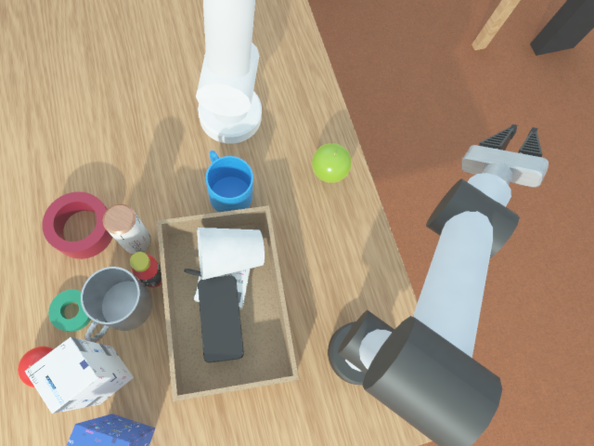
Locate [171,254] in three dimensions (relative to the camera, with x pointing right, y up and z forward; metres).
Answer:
(-0.237, -0.058, 0.851)

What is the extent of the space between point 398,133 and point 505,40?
68.6cm

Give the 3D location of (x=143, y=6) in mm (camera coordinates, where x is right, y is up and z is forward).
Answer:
(-349, 490, 1025)

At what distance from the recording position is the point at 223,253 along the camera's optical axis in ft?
2.474

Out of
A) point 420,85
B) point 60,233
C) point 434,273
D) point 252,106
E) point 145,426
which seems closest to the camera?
point 434,273

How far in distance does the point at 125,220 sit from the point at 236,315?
0.243 metres

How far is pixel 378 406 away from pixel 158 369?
1.272 ft

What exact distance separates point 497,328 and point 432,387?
4.532ft

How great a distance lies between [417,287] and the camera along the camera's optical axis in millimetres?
1638

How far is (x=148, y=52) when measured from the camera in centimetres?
98.9

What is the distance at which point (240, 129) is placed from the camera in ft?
2.996

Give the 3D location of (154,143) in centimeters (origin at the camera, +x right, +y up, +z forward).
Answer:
(-29.1, 16.2, 92.2)

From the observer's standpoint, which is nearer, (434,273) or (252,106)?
(434,273)

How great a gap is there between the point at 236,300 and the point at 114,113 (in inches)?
18.63

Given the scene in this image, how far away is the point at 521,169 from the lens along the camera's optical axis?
2.276 feet

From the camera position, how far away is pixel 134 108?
0.942 metres

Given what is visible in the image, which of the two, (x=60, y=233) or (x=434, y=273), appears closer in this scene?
(x=434, y=273)

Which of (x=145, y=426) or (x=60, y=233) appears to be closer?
(x=145, y=426)

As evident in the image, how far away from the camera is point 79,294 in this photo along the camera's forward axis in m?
0.794

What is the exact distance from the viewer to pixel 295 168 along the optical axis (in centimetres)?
93.7

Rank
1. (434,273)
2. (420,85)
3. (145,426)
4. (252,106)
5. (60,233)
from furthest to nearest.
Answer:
(420,85) → (252,106) → (60,233) → (145,426) → (434,273)

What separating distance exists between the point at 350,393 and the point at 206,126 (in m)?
0.569

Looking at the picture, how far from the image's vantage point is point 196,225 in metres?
0.833
